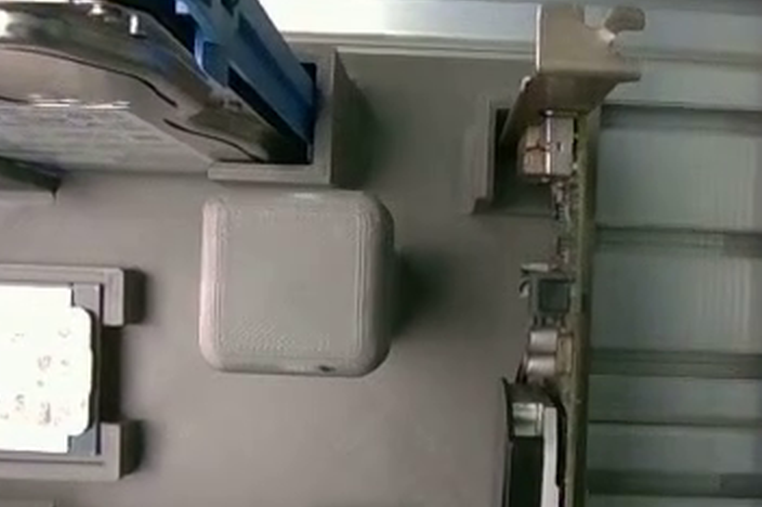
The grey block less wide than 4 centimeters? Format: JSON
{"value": true}
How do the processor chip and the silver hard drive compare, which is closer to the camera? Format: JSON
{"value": "silver hard drive"}
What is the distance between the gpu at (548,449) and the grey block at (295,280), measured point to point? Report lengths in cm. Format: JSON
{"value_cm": 8.7}
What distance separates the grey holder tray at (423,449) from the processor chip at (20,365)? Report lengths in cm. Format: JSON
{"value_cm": 12.4}
